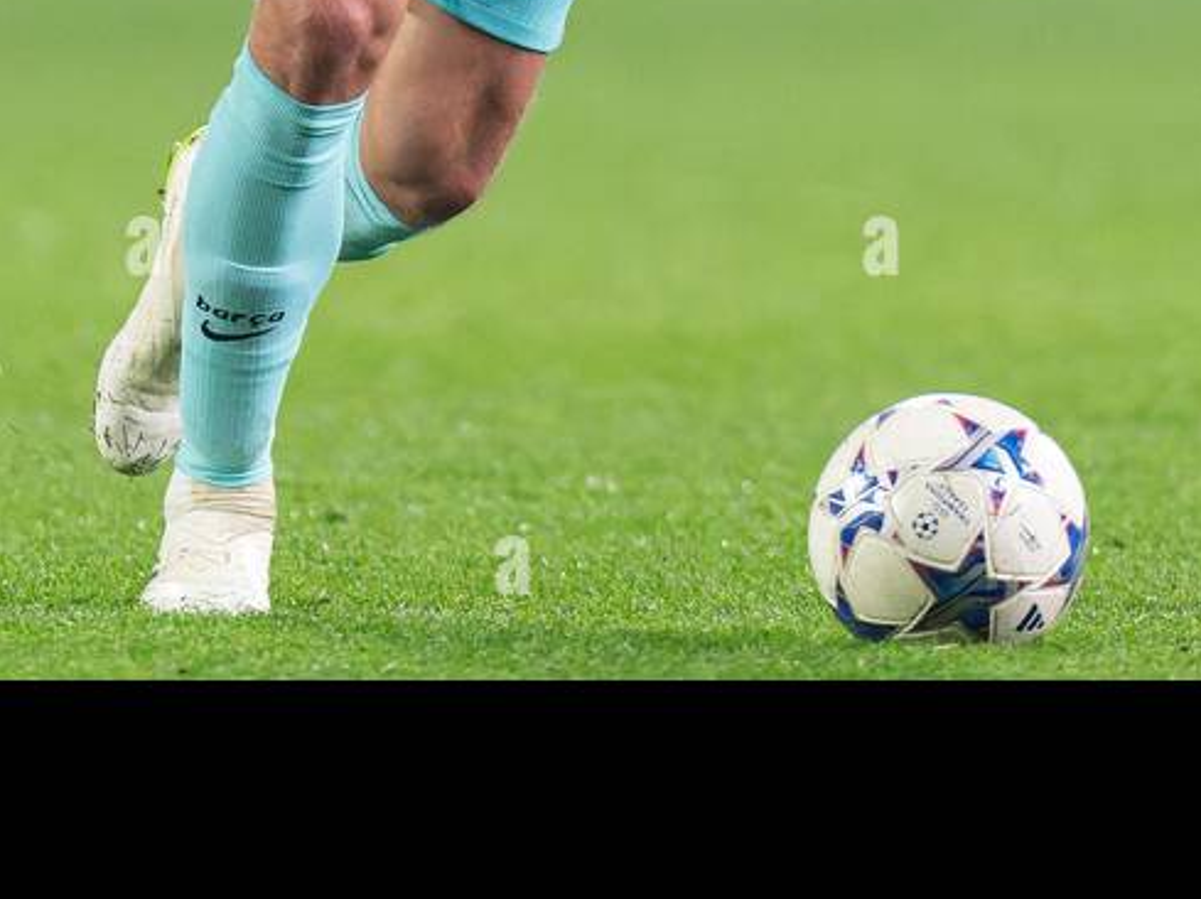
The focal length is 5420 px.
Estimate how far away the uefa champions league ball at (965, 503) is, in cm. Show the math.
Edges: (805, 521), (1091, 521)
Physical size ≈ 30.2 cm
Apparent size = 1091 - 805 = 286 px
Depth = focal length · physical size / apparent size = 5420 · 30.2 / 286 = 572.3 cm
